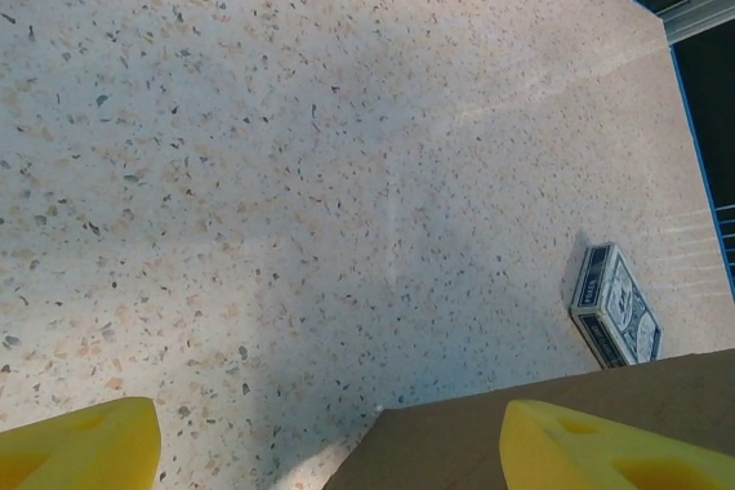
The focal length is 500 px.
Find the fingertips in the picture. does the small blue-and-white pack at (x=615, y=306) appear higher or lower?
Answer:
Higher.
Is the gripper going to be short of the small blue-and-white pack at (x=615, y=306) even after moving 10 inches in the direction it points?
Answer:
No.
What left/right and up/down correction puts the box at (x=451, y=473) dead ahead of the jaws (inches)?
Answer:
1 right; 2 down
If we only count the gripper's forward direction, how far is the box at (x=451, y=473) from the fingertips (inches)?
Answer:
1
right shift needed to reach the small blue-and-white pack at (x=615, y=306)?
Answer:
Yes.
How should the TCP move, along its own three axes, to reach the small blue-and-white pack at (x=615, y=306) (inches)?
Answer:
7 right; 4 down; 8 forward
